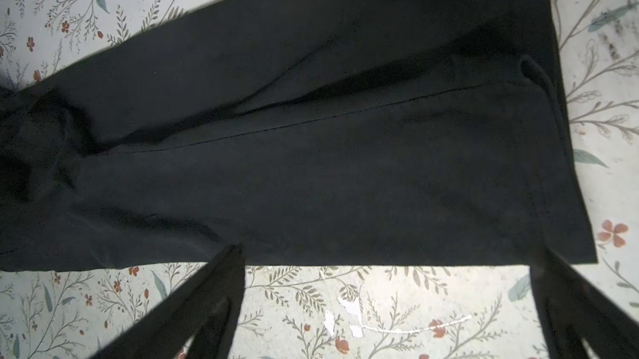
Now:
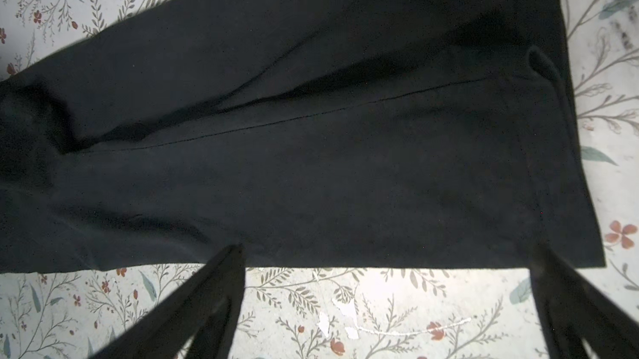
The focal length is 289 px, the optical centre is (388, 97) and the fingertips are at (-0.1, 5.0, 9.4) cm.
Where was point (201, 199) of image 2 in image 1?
[215, 199]
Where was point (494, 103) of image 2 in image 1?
[491, 108]
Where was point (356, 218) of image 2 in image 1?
[362, 217]
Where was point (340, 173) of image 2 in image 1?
[347, 174]
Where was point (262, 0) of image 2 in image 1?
[278, 12]
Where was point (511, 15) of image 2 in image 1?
[507, 27]
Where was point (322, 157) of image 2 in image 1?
[331, 158]
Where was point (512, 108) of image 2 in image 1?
[509, 113]
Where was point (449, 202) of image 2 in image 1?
[450, 201]
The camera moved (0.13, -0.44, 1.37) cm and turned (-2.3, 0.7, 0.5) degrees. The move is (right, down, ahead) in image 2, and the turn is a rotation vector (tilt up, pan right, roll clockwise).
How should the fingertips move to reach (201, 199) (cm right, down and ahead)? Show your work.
In image 1: (215, 199)
Lens distortion: small
With the camera's turn undone = (215, 199) rotated by (2.3, -0.7, -0.5) degrees = (213, 188)
Shift in x = 213 - 201 = 12 px
Pixels from centre = 213 - 388 = -175 px
Depth = (focal length × move right - pixels from centre × move ahead) / shift = (289 × 0.13 - (-175) × 1.37) / 12 = (37.57 - (-239.75)) / 12 = 277.32 / 12 = 23.1 cm
Right of the camera ≈ -14.9 cm
Down from the camera ≈ 7.7 cm
Offset = (right, down, depth) - fingertips = (-14.9, 7.7, 23.1) - (-0.1, 5.0, 9.4) = (-14.8, 2.7, 13.7) cm
Between the fingers? no
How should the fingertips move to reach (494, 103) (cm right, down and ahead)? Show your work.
In image 1: (491, 108)
Lens distortion: small
With the camera's turn undone = (491, 108) rotated by (2.3, -0.7, -0.5) degrees = (487, 95)
Shift in y = 95 - 103 = -8 px, too small to triangulate
Depth by eye ≈ 15.7 cm
Right of the camera = (x - centre x) × depth / focal length = (494 - 388) × 15.7 / 289 = 5.8 cm
Down from the camera = (y - centre y) × depth / focal length = (103 - 97) × 15.7 / 289 = 0.3 cm
Offset = (right, down, depth) - fingertips = (5.8, 0.3, 15.7) - (-0.1, 5.0, 9.4) = (5.9, -4.7, 6.3) cm
Between the fingers? no
